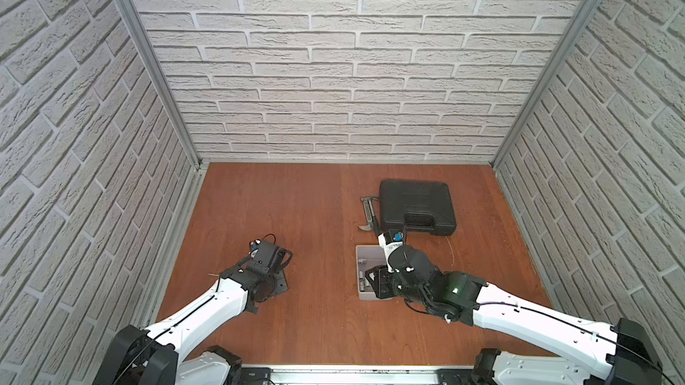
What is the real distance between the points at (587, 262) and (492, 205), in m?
0.331
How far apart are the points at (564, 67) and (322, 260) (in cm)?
91.0
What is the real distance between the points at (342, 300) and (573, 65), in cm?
92.8
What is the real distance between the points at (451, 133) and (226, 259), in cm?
89.8
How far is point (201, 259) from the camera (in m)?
0.967
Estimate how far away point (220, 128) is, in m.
1.150
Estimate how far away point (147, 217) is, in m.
0.949
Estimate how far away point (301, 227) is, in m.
1.044
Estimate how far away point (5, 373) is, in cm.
53.9
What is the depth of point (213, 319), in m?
0.520
